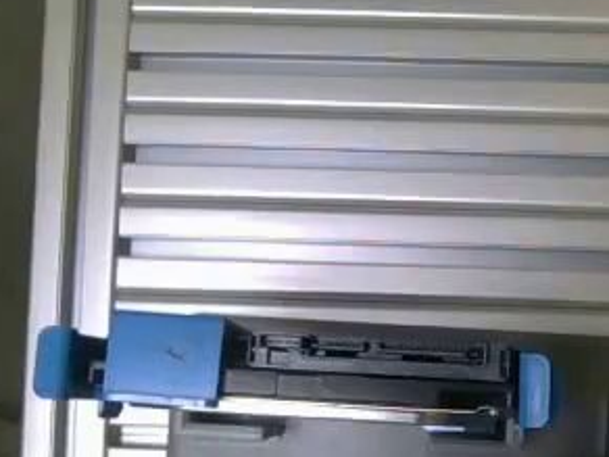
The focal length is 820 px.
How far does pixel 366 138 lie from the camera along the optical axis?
0.36 m

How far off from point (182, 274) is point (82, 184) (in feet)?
0.20

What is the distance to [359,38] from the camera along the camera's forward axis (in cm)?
36.7

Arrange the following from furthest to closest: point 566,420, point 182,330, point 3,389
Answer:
point 3,389, point 566,420, point 182,330

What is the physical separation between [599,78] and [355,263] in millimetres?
131

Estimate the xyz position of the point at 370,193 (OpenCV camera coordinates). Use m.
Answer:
(0.029, -0.015, 0.355)

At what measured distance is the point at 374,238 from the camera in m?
0.35

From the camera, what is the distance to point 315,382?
0.611 feet

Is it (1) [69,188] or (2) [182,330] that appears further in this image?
(1) [69,188]

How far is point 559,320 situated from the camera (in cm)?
33.3

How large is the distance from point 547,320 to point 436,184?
0.243 ft

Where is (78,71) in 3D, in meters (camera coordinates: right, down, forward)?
(-0.097, -0.066, 0.385)

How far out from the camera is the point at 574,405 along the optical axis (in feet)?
1.05

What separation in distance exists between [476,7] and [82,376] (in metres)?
0.25

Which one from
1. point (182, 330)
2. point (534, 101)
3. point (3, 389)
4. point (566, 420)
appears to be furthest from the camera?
point (3, 389)

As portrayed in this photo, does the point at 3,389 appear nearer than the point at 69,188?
No

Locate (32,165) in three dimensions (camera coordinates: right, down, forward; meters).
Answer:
(-0.401, -0.088, 1.314)

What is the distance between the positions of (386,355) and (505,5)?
0.22 m

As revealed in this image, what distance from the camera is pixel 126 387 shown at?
0.19 metres

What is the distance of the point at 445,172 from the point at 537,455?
12.5 cm

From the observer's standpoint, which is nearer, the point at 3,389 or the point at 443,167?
the point at 443,167

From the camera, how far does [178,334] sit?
18.9 centimetres

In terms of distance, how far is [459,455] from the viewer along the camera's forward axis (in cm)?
32.4
